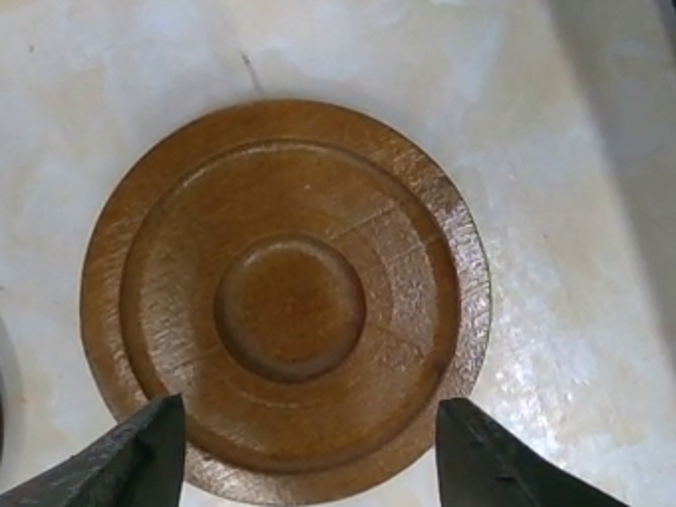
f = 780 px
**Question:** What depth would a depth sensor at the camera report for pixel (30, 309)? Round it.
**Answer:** 21cm

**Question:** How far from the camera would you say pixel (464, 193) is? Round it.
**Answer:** 22cm

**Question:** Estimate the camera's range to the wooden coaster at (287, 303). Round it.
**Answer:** 21cm

